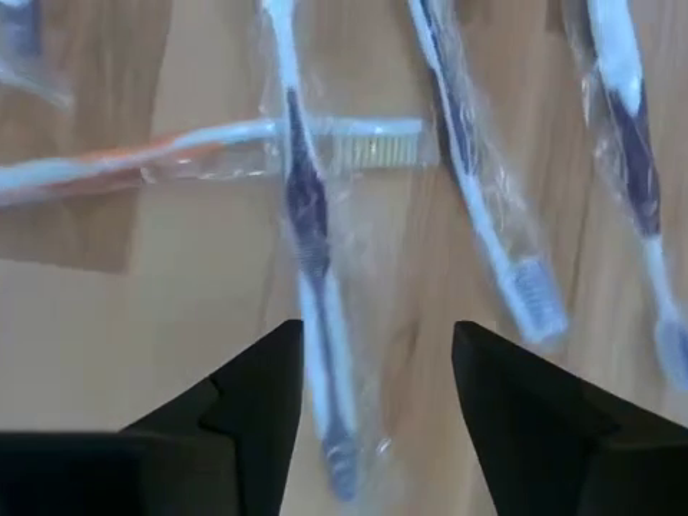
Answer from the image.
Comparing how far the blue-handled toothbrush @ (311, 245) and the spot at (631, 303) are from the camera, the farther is the spot at (631, 303).
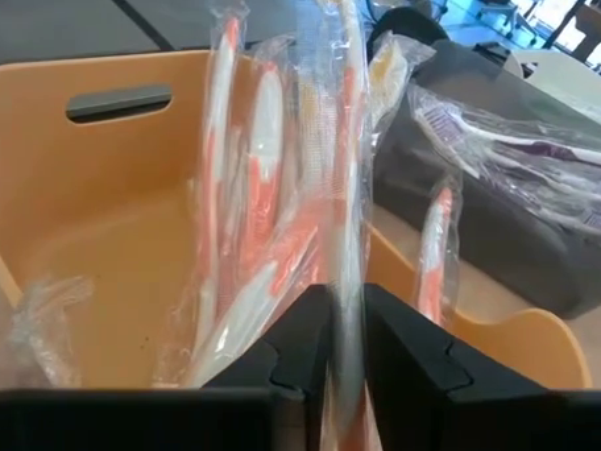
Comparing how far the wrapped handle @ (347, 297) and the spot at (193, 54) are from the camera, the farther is the spot at (193, 54).
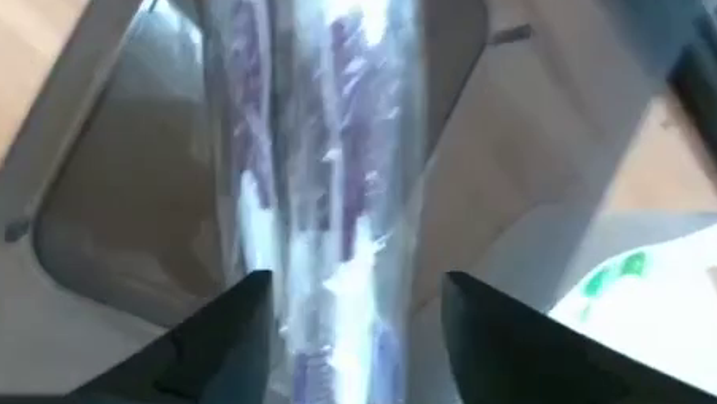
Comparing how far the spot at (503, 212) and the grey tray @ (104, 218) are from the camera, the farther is the spot at (503, 212).
